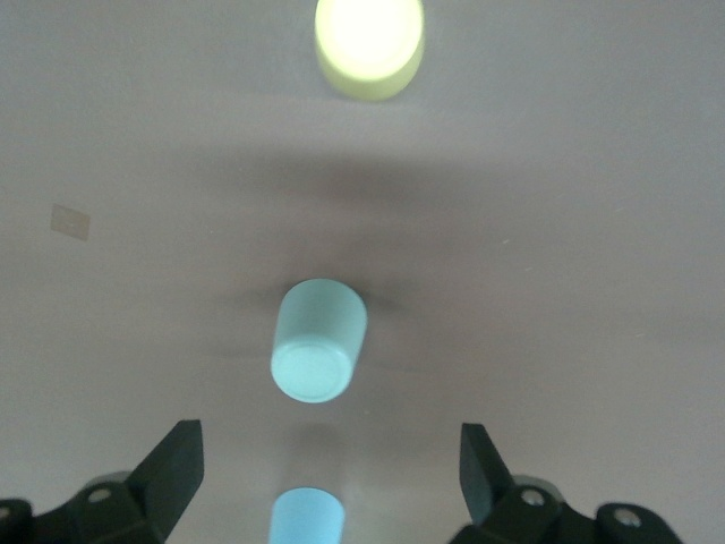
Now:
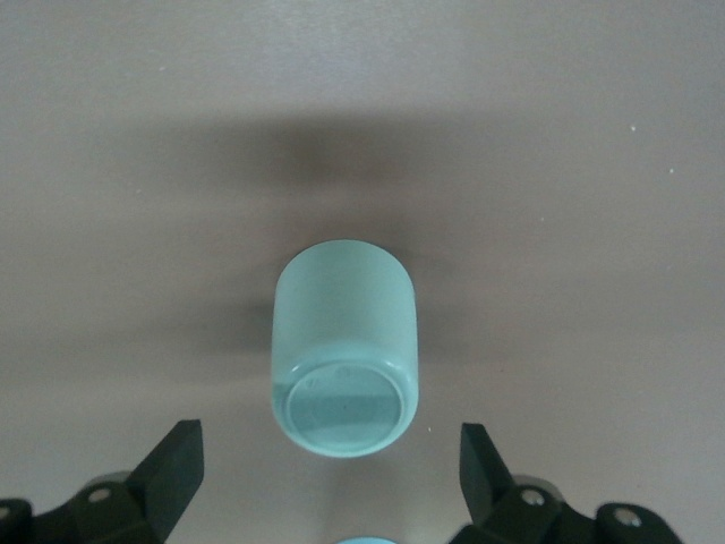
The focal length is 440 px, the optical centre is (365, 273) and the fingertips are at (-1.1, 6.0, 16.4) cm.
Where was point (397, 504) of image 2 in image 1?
[339, 465]
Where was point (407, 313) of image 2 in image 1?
[359, 331]
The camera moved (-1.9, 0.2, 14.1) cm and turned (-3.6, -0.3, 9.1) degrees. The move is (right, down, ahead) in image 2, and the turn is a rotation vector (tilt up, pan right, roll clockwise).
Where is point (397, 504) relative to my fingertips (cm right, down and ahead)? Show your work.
In image 1: (339, 465)
Lens distortion: small
Corrected for the turn = (339, 465) rotated by (3.6, 0.3, -9.1) degrees = (370, 434)
Disparity in y = 434 - 504 = -70 px
Pixels from centre = 434 - 273 = 161 px
Depth = (focal length × move down - pixels from centre × move ahead) / disparity = (440 × 0.2 - 161 × 14.1) / (-70) = (88 - 2270.1) / (-70) = -2182.1 / (-70) = 31.2 cm
Right of the camera ≈ 2.3 cm
Down from the camera ≈ 16.6 cm
From the fingertips = (right, down, depth) - fingertips = (2.3, 16.6, 31.2) - (-1.1, 6.0, 16.4) = (3.4, 10.6, 14.8) cm
Would the fingertips close on that exact spot? no
